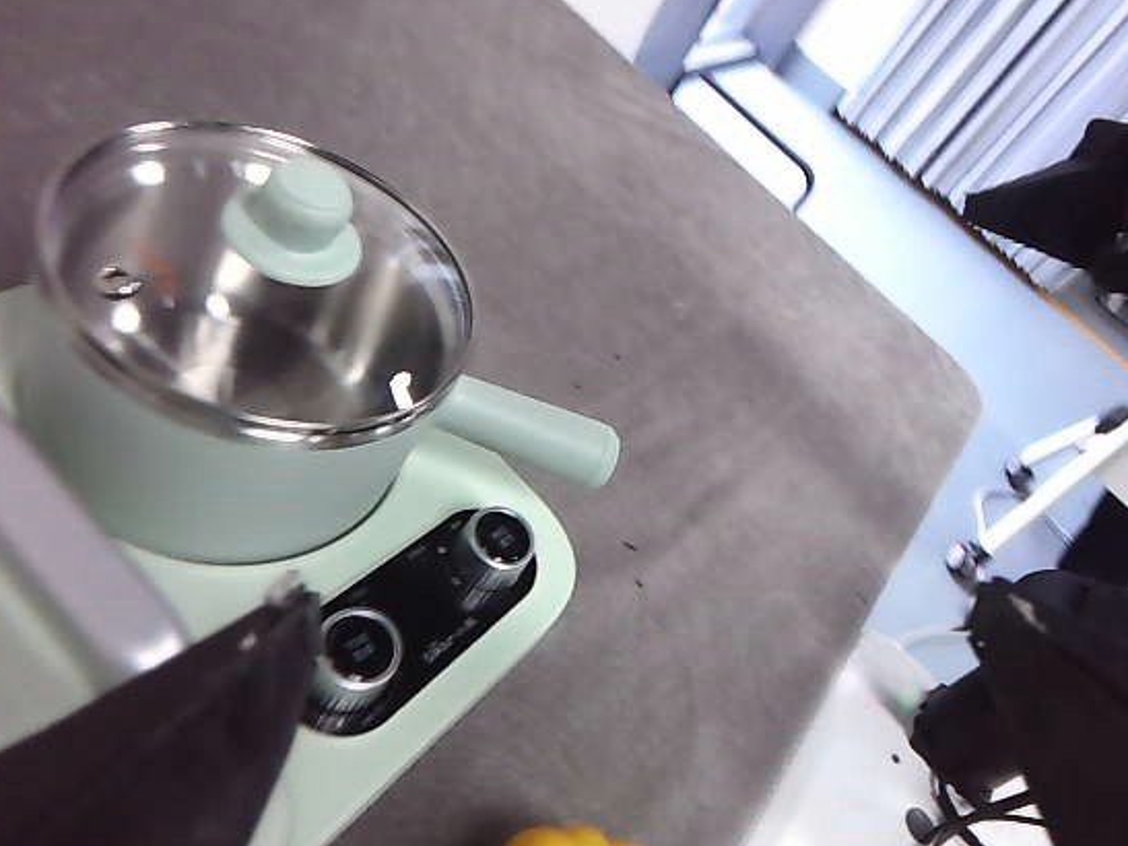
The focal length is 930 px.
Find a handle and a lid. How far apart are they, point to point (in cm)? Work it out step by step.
Handle: at (498, 417), depth: about 41.3 cm
Lid: at (242, 277), depth: about 34.3 cm
Offset in the image plane: about 9.8 cm
Depth offset = 41.3 - 34.3 = 7.0 cm
Distance = sqrt(offset in the image plane^2 + depth offset^2) = sqrt(9.8^2 + 7.0^2) = 12.0 cm
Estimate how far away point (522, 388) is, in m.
0.601
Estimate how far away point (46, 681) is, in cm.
28.2
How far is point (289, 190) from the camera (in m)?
0.333
